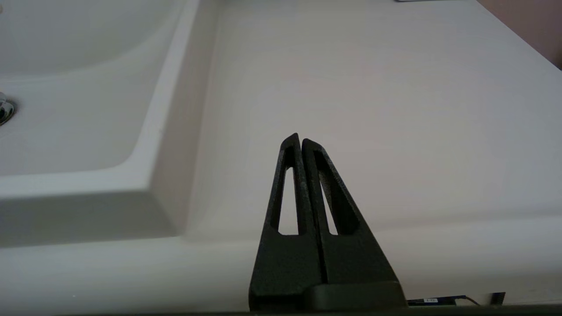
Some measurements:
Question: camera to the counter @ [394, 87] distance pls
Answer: approximately 30.3 cm

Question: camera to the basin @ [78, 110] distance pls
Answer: approximately 33.7 cm

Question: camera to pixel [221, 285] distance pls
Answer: approximately 17.6 cm

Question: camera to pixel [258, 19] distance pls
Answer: approximately 41.1 cm

